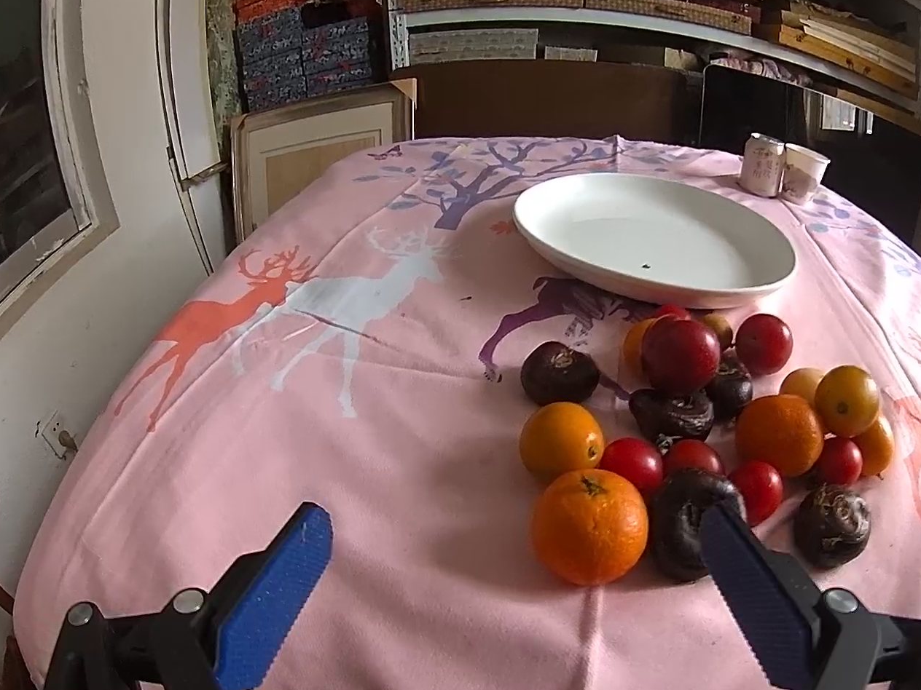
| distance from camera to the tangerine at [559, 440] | 7.3 inches |
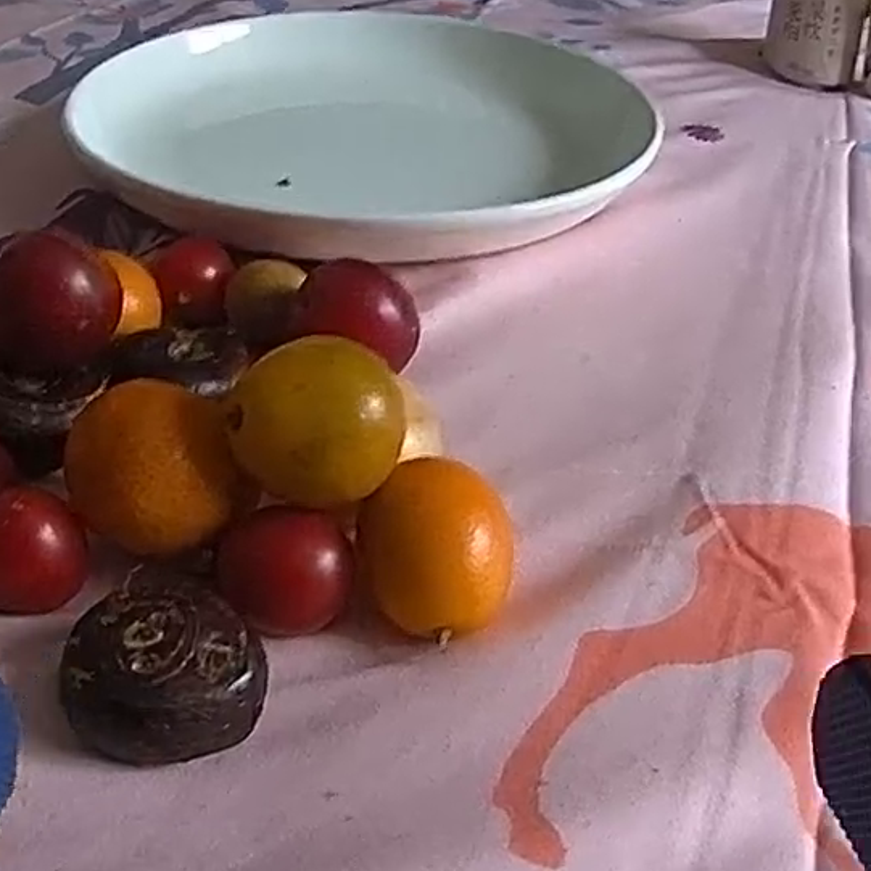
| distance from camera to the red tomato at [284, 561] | 8.2 inches |
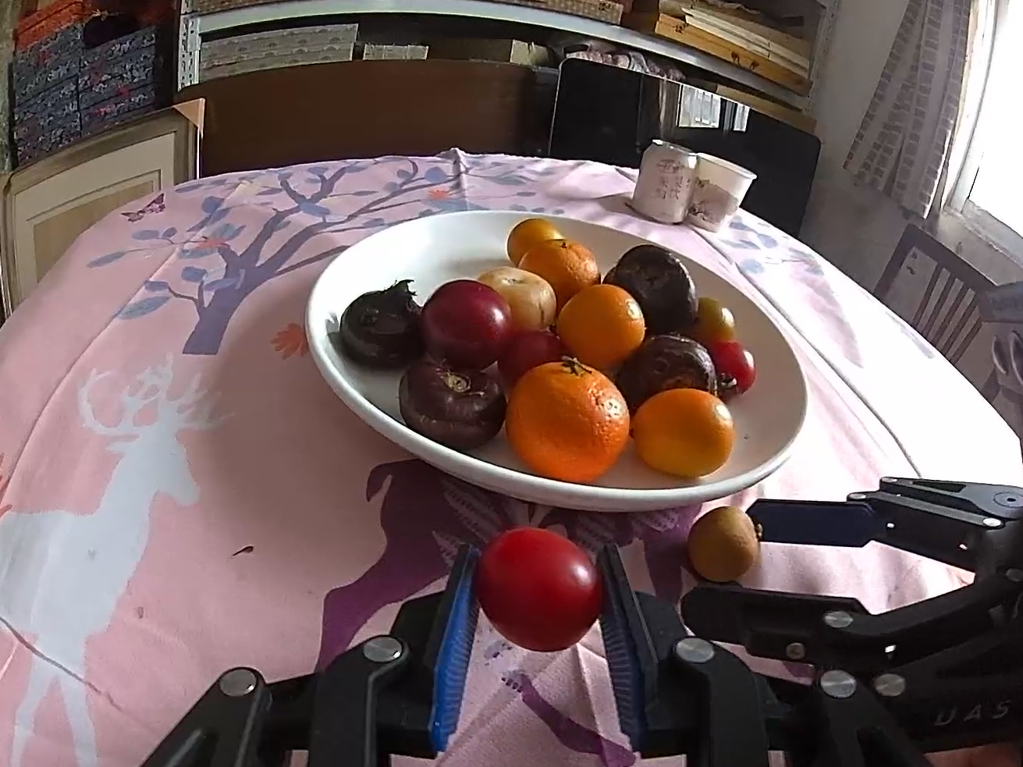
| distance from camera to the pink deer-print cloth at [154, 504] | 5.7 inches |
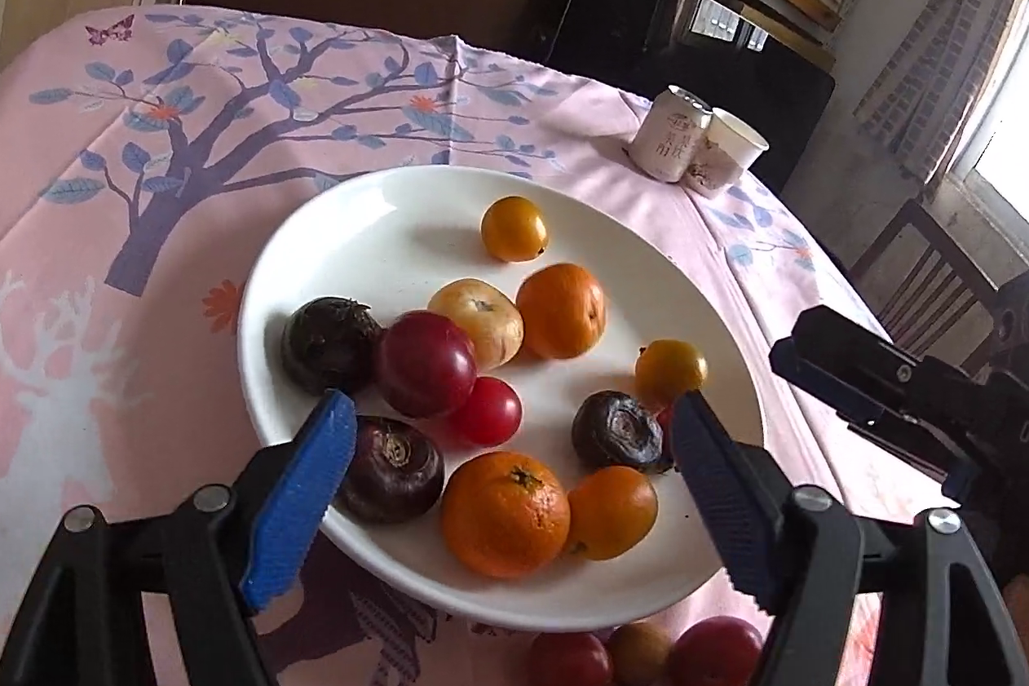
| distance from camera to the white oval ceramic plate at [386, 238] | 10.3 inches |
